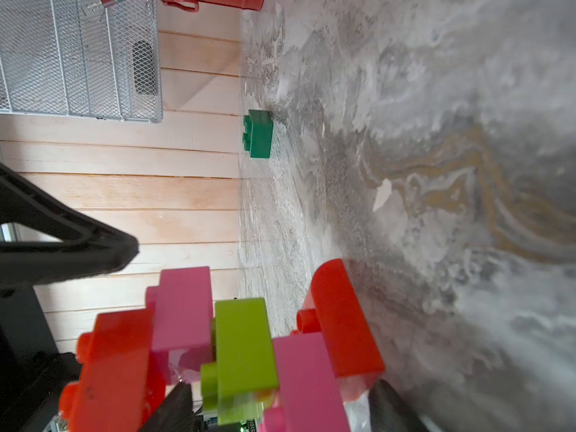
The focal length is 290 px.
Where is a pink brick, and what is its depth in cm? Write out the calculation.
Pixel: (181, 303)
Edge pixels: (153, 328), (210, 323)
Size in the image = sqrt((210 - 153)**2 + (328 - 323)**2) = 57 px
Physical size ~ 1.9 cm
Depth = focal length * physical size / size in the image = 290 * 1.9 / 57 = 9.7 cm
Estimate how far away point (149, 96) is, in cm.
44.1
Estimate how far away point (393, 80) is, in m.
0.092
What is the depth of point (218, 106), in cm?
55.9
